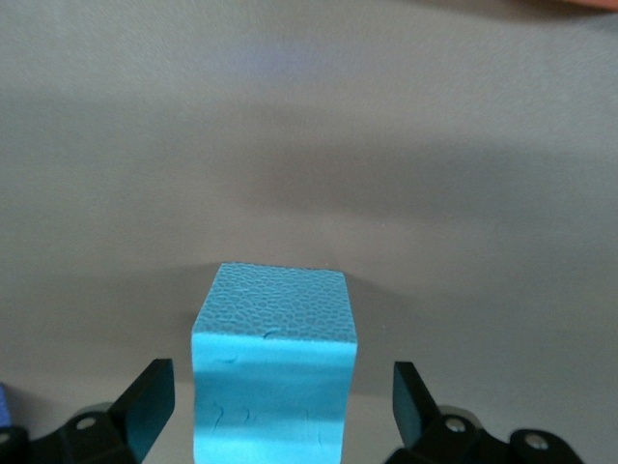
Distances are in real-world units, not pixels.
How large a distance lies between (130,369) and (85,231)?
0.079 meters

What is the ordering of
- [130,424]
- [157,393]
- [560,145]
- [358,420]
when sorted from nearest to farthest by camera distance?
[130,424] → [157,393] → [560,145] → [358,420]

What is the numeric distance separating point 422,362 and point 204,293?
12.1cm

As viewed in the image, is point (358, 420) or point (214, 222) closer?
point (214, 222)

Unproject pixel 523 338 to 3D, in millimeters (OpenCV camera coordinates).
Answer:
(113, 56, 197)

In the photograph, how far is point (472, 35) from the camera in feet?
0.485

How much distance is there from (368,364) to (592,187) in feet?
0.453

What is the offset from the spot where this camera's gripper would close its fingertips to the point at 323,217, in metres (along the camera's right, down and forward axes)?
(0.016, -0.067, 0.009)

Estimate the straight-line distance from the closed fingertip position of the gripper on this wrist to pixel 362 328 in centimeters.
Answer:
4.9

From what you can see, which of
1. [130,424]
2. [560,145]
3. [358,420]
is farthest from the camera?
[358,420]

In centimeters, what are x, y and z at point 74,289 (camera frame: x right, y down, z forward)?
(-11.7, 2.8, 18.3)

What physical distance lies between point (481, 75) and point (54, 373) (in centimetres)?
25.6

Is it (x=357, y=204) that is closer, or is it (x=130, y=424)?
(x=130, y=424)

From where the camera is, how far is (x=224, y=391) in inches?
5.31

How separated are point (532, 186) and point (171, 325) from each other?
0.613 feet

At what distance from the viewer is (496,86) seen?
0.506 feet

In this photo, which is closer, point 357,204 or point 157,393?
point 157,393

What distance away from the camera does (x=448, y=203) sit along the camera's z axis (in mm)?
171

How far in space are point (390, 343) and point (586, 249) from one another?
0.106 metres

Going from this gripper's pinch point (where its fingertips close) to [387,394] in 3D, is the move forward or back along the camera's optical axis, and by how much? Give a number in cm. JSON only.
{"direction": "forward", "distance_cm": 4.5}

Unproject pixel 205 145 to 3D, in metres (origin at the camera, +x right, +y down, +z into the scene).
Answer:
(-0.046, -0.038, 0.161)

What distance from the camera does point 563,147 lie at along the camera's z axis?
0.163m

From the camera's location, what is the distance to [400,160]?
0.164 metres

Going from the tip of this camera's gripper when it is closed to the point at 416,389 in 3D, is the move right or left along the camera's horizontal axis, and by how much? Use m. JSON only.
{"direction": "right", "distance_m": 0.046}

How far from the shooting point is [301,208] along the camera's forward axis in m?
0.171

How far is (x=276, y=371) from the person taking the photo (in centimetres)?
13.3

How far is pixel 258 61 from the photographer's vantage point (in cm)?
15.0
